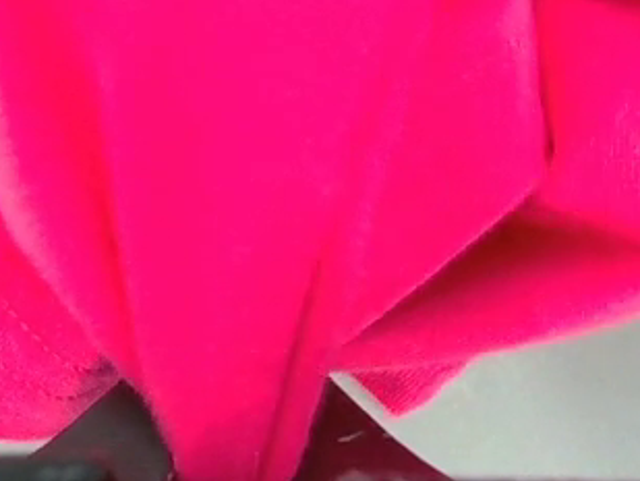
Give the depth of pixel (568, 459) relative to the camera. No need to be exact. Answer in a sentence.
Pixel (568, 459) sits 227 mm from the camera.

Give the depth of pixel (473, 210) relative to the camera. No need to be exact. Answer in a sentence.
Pixel (473, 210) sits 119 mm from the camera.

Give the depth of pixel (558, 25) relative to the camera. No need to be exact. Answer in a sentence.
Pixel (558, 25) sits 134 mm from the camera.

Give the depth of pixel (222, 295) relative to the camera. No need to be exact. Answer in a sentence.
Pixel (222, 295) sits 98 mm from the camera.

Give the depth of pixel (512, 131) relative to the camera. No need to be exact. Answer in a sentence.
Pixel (512, 131) sits 123 mm from the camera.

